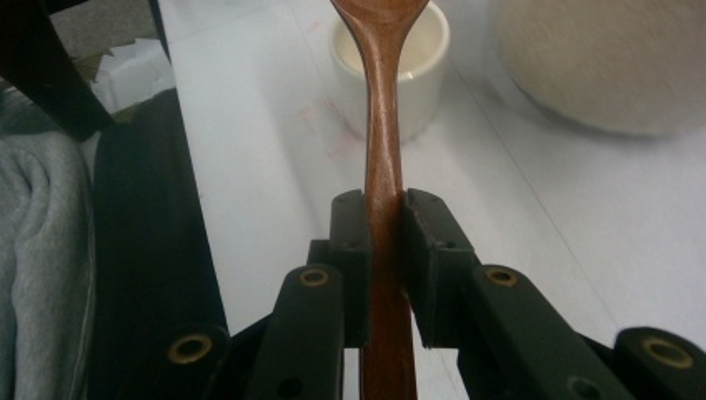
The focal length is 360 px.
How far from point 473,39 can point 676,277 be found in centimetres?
19.8

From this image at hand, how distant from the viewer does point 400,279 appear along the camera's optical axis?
9.0 cm

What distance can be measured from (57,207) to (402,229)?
32.8 cm

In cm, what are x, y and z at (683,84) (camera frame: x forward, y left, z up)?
(16.2, -14.9, 5.2)

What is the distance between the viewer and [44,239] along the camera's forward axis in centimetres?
27.9

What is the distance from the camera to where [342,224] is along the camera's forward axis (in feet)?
0.27

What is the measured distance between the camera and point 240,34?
0.967 ft

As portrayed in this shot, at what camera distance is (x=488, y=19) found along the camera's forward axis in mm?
274

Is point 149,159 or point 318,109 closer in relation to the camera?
point 318,109

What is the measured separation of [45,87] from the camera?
438 mm

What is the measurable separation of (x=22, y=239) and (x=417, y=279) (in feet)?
1.11

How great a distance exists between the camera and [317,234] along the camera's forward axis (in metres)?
0.23

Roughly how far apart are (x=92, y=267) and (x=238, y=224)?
16.6 centimetres

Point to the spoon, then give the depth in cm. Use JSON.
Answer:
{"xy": [383, 125], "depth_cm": 9.5}

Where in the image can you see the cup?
(400,70)

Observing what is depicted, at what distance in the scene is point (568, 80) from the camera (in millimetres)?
191

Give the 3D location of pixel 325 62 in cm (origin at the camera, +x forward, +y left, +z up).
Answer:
(27.6, 2.0, 10.5)

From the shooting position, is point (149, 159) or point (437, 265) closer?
point (437, 265)

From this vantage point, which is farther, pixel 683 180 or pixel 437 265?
pixel 683 180

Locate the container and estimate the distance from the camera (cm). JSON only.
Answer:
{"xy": [606, 67], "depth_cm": 17.1}
